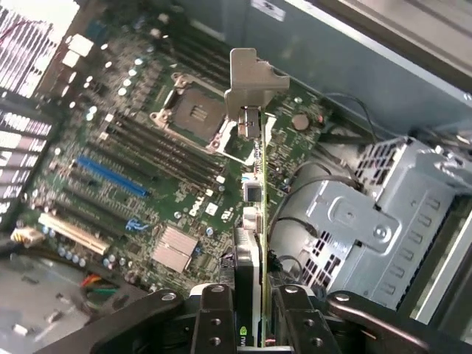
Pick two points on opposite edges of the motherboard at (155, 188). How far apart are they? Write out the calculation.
Actual size ≈ 30.6 cm
Opposite edges: (117, 271), (223, 44)
Apparent size = sqrt((223 - 117)^2 + (271 - 44)^2) = 251 px
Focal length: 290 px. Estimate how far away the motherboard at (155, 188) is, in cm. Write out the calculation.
Depth = focal length * actual size / apparent size = 290 * 30.6 / 251 = 35.4 cm
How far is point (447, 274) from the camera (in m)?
0.22
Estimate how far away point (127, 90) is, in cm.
35.1
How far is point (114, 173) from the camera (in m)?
0.35
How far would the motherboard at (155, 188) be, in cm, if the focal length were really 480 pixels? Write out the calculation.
Depth = focal length * actual size / apparent size = 480 * 30.6 / 251 = 58.5 cm
